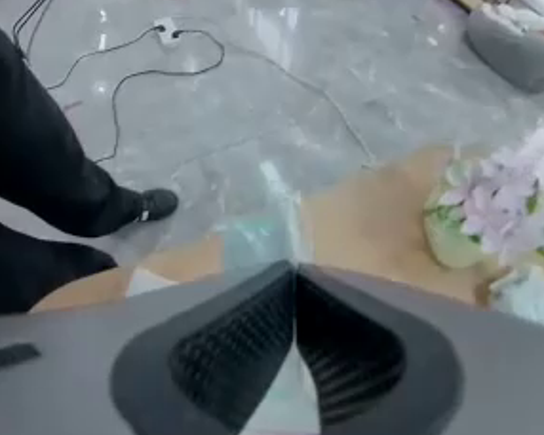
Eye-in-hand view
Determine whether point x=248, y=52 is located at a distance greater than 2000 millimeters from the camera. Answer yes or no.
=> No.
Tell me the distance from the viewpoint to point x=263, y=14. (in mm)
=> 1379 millimeters.
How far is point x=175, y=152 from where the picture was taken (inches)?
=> 40 inches.
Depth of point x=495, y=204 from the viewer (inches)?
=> 11 inches.
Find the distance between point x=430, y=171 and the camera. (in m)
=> 0.51 meters.
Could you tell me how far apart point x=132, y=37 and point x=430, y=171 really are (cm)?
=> 152 centimeters.
